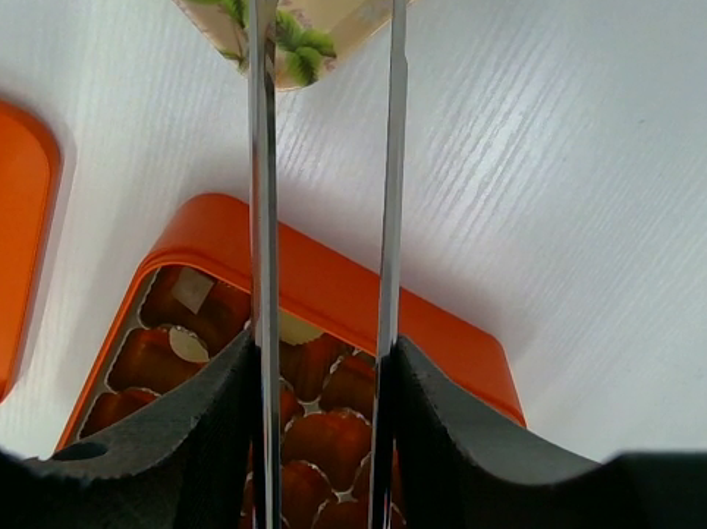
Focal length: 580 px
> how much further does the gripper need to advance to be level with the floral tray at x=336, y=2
Around 13.2 centimetres
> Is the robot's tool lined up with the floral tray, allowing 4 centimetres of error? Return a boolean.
True
